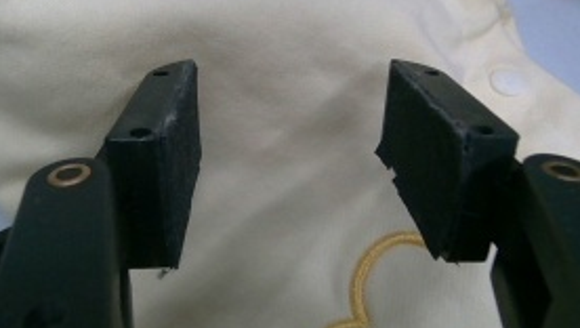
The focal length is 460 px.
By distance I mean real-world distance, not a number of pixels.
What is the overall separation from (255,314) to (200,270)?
1.7cm

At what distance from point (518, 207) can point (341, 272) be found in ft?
0.171

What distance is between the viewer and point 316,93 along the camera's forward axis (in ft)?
0.385

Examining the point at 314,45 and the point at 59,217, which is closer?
the point at 59,217

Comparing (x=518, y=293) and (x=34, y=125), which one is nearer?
(x=518, y=293)

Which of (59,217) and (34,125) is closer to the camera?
(59,217)

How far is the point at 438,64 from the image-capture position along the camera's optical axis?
0.429 ft

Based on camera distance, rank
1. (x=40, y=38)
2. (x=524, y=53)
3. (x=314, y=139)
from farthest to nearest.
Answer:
(x=524, y=53), (x=314, y=139), (x=40, y=38)

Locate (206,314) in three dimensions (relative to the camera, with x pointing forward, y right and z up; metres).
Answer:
(0.110, -0.020, -0.035)

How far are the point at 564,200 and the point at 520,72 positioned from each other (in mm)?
87

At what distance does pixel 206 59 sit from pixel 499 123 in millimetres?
66

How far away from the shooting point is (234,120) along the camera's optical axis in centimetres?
11.1

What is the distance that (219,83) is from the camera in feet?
0.365

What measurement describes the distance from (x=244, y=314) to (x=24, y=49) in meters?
0.078

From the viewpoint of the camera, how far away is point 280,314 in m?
0.113

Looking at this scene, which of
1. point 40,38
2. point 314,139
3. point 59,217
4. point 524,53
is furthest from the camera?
point 524,53

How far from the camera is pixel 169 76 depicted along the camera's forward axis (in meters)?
0.098

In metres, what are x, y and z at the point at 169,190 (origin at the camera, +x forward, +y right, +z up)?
(0.080, -0.021, -0.005)

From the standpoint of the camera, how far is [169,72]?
0.328 feet

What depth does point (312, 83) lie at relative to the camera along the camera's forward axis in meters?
0.117

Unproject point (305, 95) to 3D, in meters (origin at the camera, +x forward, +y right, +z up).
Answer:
(0.117, 0.004, 0.018)

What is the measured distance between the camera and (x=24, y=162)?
0.098m

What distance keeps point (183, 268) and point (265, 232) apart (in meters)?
0.022
